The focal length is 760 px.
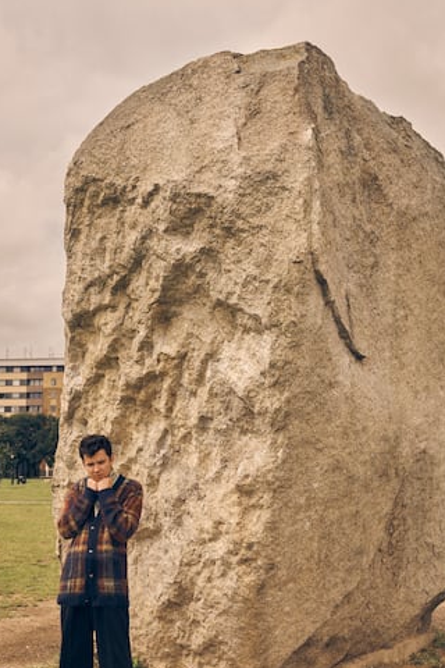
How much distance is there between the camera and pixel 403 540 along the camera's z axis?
7.81 meters

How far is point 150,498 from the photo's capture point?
23.2ft

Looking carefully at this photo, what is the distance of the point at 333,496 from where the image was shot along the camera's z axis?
6658 mm

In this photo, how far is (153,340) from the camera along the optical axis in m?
7.21

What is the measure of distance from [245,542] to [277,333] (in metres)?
1.75

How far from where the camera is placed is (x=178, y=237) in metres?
6.92

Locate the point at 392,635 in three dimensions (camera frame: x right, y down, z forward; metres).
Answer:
(1.80, 3.19, 8.00)

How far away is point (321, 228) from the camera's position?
6408 millimetres

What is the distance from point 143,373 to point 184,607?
7.02ft

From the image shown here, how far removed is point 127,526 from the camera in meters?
5.71

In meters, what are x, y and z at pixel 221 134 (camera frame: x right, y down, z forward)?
(-0.01, -1.78, 6.84)

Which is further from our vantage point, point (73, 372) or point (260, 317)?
point (73, 372)

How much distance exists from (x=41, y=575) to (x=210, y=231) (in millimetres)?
10434

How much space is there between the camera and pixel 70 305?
7.80m

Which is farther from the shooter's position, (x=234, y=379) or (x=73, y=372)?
(x=73, y=372)

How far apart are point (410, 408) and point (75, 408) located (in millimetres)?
3388

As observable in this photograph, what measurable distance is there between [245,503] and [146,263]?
2.39m

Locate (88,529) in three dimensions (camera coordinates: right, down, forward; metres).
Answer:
(-1.02, 1.48, 5.77)

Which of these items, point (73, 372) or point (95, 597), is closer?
point (95, 597)

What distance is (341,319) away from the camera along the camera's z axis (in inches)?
266

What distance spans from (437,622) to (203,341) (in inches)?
231
